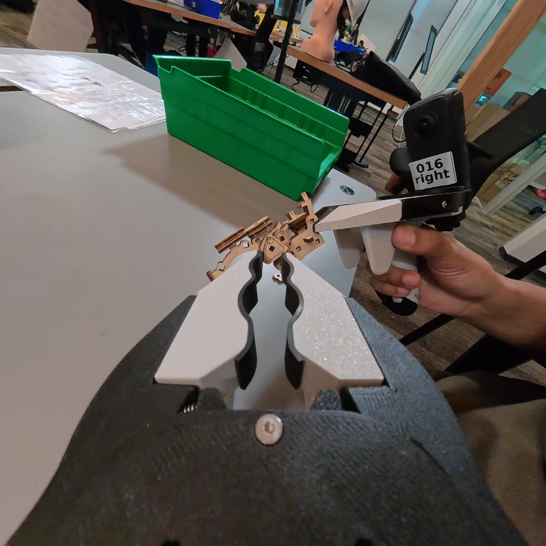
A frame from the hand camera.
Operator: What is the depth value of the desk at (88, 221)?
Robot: 238 mm.
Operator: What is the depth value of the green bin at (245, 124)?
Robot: 338 mm.
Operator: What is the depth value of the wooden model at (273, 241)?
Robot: 152 mm.
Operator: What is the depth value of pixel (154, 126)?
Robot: 412 mm.
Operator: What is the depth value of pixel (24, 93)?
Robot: 353 mm.
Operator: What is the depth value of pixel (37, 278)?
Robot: 188 mm.
